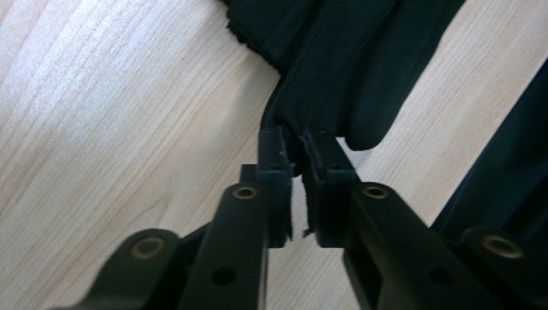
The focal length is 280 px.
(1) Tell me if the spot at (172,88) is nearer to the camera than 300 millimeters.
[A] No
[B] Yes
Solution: [B] Yes
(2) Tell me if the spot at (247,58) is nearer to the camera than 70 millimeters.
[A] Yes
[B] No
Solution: [B] No
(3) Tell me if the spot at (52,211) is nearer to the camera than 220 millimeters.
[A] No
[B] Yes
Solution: [B] Yes
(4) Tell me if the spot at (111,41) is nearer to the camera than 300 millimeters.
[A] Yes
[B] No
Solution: [A] Yes
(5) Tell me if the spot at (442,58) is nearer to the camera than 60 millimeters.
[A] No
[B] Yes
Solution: [A] No
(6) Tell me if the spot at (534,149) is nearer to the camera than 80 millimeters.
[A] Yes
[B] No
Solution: [B] No
